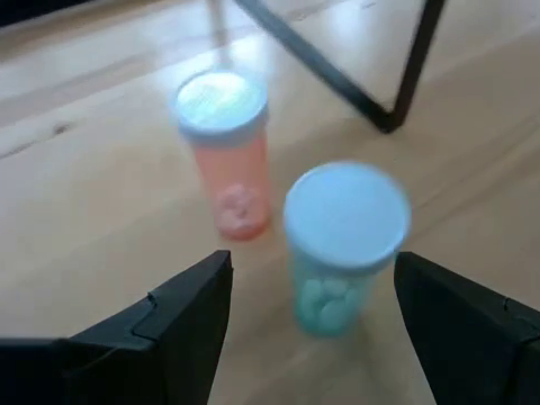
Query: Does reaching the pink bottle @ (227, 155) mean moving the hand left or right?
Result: left
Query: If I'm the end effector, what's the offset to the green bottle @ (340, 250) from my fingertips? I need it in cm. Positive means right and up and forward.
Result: [0.2, 1.7, -2.1]
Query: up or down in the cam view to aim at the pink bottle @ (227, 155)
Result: up
